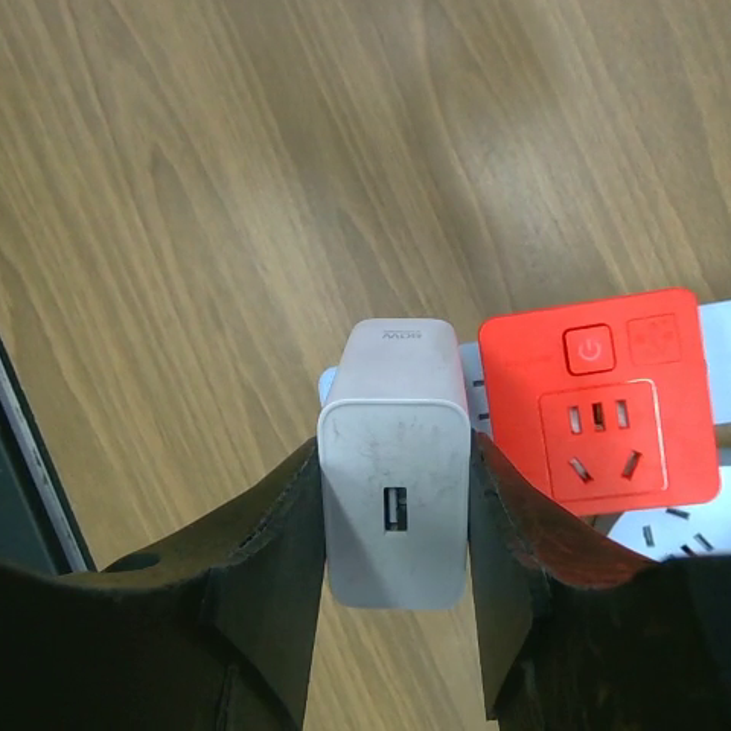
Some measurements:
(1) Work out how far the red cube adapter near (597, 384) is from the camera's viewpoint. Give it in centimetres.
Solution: 16.3 centimetres, roughly.
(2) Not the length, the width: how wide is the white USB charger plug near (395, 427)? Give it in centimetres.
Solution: Around 3.1 centimetres across.
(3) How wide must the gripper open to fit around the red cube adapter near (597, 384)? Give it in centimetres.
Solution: Approximately 5.7 centimetres.
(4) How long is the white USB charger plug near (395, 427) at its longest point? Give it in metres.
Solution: I'd say 0.072 metres.
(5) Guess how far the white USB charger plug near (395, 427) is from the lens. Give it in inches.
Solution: About 4.8 inches.
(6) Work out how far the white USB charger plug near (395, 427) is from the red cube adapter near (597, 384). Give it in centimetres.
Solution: Around 6.8 centimetres.
